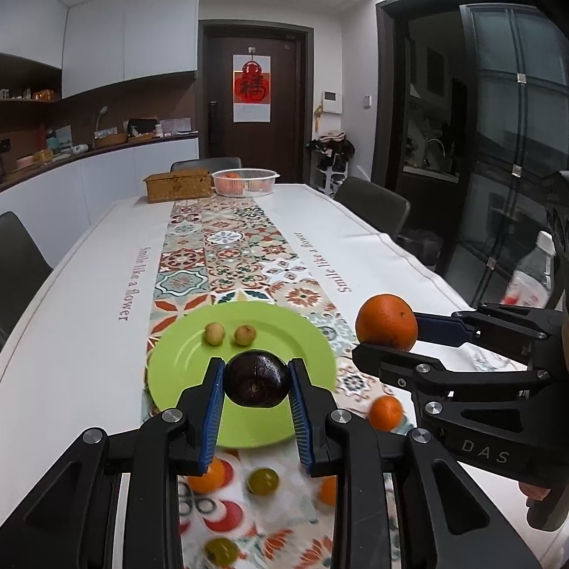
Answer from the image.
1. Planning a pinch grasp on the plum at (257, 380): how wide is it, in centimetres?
around 3 cm
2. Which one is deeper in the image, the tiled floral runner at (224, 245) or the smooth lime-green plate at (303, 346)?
the tiled floral runner
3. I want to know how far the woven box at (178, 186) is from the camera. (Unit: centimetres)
around 92 cm
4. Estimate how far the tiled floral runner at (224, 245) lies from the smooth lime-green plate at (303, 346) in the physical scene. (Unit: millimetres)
around 347 mm
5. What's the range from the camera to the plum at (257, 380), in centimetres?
around 10 cm
